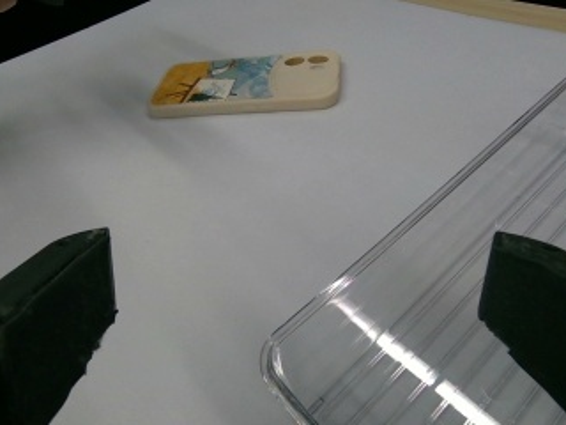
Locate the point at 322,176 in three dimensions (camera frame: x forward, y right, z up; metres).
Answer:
(0.260, 0.026, 0.024)

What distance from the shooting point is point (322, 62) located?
33.8 cm

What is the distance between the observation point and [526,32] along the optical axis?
34.0 cm

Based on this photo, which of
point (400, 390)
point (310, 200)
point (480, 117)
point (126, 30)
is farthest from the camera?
point (126, 30)

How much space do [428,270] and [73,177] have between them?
268 mm

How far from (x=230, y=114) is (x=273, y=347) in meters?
0.207

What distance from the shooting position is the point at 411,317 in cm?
19.0

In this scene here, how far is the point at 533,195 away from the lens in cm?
22.8

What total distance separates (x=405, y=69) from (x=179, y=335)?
274 mm

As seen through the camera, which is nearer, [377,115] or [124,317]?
[124,317]

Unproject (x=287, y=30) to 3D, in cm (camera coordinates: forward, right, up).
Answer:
(40.6, 0.4, 19.2)

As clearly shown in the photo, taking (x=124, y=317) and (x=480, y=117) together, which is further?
(x=480, y=117)

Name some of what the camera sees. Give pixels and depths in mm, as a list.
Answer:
- tray (377,337): 186 mm
- phone case (252,82): 332 mm

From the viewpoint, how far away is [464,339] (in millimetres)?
180

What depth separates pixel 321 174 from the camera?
261 millimetres

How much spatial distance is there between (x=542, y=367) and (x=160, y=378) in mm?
164

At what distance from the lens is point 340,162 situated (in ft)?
0.877

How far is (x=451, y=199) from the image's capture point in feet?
0.768
